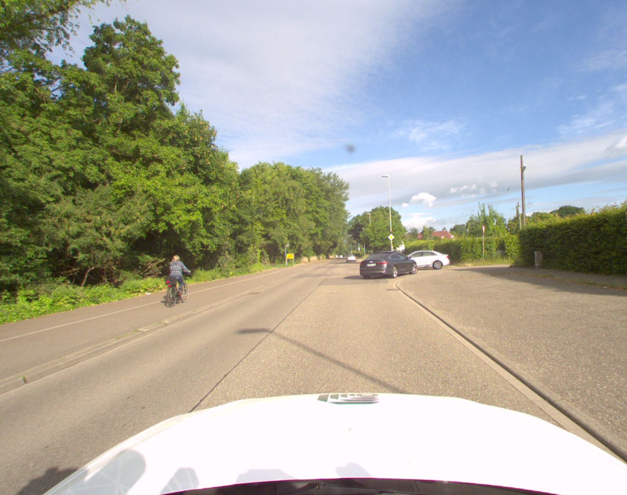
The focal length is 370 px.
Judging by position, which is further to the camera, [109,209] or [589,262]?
[109,209]

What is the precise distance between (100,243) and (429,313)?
15445mm

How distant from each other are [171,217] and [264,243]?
31.8m

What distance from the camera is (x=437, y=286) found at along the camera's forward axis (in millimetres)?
14004

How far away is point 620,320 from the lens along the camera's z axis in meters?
6.18

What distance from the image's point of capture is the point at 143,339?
8.51 m

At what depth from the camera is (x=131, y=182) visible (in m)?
17.4

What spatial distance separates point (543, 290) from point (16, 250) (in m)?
15.9

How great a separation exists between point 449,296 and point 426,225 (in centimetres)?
2118

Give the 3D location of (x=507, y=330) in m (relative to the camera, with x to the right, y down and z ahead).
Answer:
(3.49, 1.47, 6.37)

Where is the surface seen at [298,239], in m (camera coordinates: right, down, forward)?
(-2.03, -1.18, 54.52)

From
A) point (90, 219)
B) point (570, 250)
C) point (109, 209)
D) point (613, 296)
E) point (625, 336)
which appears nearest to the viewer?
point (625, 336)

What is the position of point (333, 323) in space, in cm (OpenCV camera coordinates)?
(46, 163, 801)

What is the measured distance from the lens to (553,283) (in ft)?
37.6

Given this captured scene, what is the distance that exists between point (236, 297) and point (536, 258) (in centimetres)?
1398

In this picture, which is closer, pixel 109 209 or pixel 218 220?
pixel 109 209

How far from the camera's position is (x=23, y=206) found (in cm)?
1307

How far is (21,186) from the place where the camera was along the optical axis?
1355 cm

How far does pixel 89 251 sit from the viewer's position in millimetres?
17369

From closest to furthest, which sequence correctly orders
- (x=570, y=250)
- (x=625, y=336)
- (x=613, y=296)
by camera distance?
(x=625, y=336) → (x=613, y=296) → (x=570, y=250)

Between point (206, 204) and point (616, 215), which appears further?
point (206, 204)

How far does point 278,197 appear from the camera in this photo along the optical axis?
55.7 meters

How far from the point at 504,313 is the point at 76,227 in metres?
14.7
